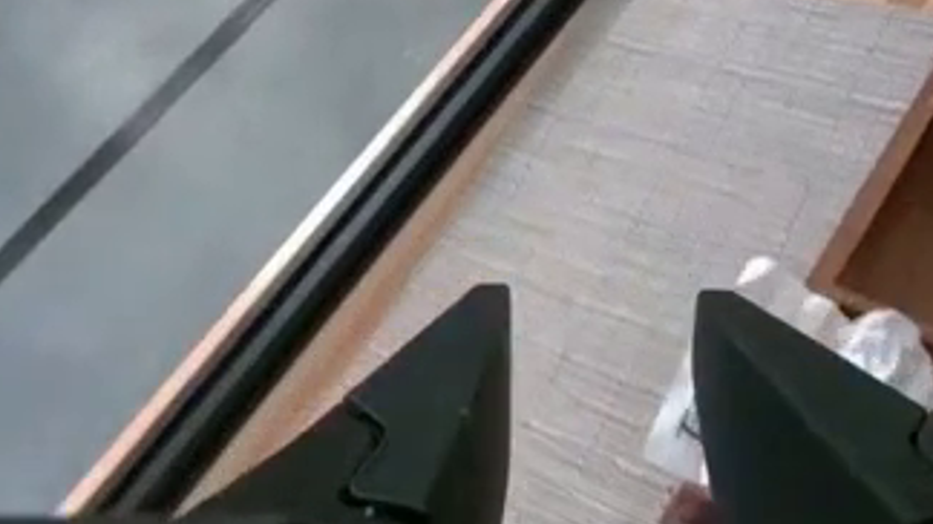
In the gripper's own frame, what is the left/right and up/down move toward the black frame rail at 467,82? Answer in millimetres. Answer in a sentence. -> Move 40 millimetres to the left and 47 millimetres down.
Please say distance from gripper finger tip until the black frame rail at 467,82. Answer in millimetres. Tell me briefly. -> roughly 314 millimetres
